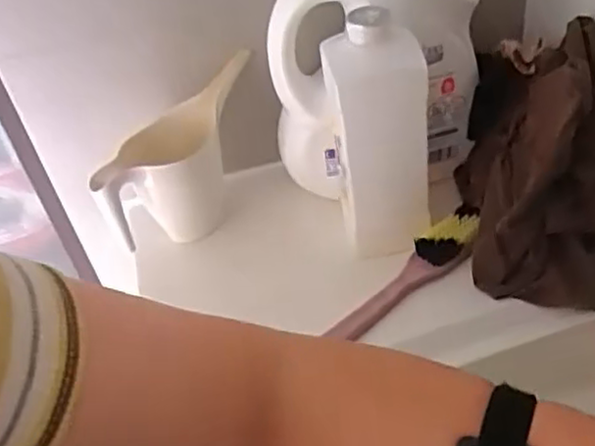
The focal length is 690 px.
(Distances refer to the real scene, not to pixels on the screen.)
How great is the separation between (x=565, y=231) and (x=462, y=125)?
15.5 centimetres

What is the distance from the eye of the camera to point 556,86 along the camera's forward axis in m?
0.562

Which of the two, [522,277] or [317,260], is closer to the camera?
[522,277]

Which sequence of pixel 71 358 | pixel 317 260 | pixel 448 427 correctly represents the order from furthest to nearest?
pixel 317 260 → pixel 448 427 → pixel 71 358

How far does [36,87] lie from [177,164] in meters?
0.156

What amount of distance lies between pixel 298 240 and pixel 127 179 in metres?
0.169

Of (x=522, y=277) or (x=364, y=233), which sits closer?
(x=522, y=277)

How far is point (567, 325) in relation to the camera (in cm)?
58.0

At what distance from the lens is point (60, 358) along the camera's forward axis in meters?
0.249

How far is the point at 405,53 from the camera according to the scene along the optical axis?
52.2 centimetres

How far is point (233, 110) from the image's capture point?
0.884m

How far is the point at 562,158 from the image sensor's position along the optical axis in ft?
1.817

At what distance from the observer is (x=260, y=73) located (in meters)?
0.784

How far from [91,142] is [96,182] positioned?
101 millimetres

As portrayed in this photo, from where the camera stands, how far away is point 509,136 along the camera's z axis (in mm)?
606

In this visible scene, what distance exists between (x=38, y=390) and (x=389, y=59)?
1.217 ft

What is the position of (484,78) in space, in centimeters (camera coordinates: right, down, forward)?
(17.8, -13.7, 63.1)

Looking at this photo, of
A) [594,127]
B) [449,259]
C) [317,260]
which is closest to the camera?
[594,127]

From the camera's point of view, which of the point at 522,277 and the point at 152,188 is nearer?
the point at 522,277

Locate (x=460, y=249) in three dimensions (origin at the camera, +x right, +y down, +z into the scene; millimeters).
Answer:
(150, 24, 618)

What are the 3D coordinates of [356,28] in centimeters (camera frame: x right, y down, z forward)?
(4.6, -15.0, 52.6)

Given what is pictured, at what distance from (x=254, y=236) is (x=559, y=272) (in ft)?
0.981

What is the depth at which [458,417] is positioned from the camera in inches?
11.62
